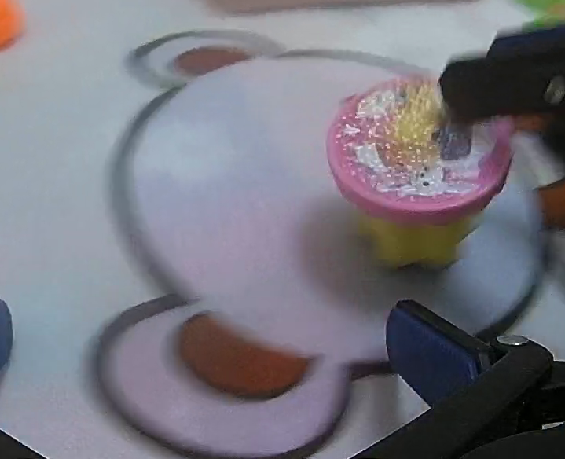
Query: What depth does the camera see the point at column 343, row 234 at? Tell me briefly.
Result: About 200mm from the camera.
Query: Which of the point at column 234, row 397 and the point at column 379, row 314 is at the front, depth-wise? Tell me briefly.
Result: The point at column 234, row 397 is closer.
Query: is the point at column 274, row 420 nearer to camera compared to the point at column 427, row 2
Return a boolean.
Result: true
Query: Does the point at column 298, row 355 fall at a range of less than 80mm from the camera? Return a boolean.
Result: false
